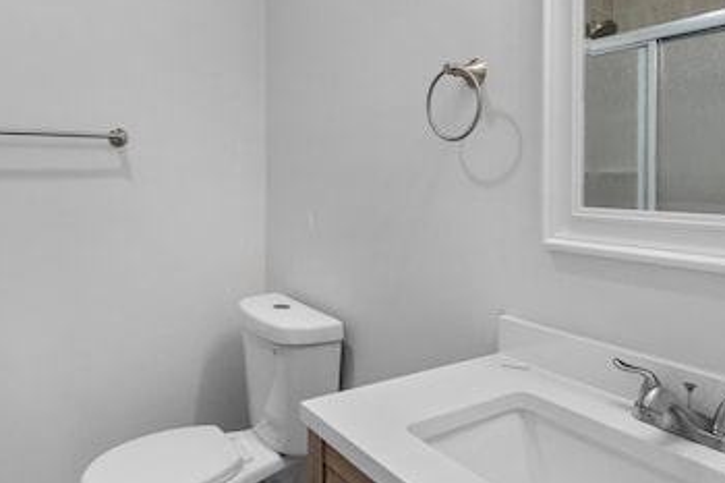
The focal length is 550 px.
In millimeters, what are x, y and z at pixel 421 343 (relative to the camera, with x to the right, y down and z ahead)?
(139, 234, 1374)

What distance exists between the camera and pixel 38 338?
5.53 feet

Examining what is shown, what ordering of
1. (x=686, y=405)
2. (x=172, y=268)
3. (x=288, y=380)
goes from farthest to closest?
(x=172, y=268) → (x=288, y=380) → (x=686, y=405)

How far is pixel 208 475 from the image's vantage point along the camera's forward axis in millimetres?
1448

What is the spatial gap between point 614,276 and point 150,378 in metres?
1.53

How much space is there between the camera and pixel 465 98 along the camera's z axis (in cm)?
119

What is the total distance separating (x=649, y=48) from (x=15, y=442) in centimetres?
194

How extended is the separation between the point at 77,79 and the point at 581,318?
5.13 feet

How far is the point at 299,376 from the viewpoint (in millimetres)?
1592

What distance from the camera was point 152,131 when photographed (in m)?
1.79

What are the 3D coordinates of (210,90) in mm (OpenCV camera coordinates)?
(-547, -546, 1882)

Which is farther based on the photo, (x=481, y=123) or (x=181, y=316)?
(x=181, y=316)

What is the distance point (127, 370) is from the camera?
1.84 metres

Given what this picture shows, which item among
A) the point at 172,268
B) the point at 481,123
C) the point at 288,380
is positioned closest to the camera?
the point at 481,123

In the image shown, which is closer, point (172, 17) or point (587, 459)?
point (587, 459)

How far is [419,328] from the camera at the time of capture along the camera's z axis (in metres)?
1.38

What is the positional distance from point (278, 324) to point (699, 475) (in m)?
1.05

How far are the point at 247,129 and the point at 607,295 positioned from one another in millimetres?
1413

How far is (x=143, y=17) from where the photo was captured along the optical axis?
5.63 ft

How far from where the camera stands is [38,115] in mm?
1596

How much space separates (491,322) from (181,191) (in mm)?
1189

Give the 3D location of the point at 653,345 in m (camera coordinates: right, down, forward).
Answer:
(0.46, 0.16, 0.91)

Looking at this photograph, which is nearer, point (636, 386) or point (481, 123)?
point (636, 386)
